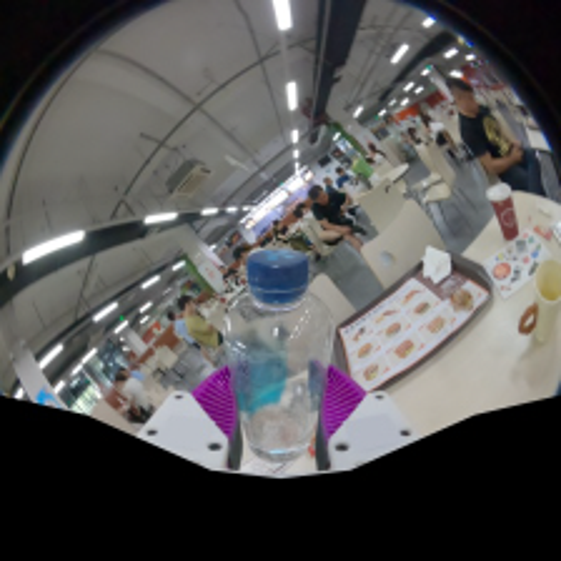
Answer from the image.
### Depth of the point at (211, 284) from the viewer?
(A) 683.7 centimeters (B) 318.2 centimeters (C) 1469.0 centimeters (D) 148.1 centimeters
(A) 683.7 centimeters

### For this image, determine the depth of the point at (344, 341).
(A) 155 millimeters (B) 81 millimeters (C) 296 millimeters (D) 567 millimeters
(D) 567 millimeters

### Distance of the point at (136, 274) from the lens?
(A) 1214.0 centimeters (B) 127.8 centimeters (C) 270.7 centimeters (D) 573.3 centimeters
(D) 573.3 centimeters

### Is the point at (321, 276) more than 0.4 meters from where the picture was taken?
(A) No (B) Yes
(B) Yes

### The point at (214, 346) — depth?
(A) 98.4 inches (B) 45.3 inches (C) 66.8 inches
(A) 98.4 inches

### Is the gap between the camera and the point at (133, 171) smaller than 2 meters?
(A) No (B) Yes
(A) No

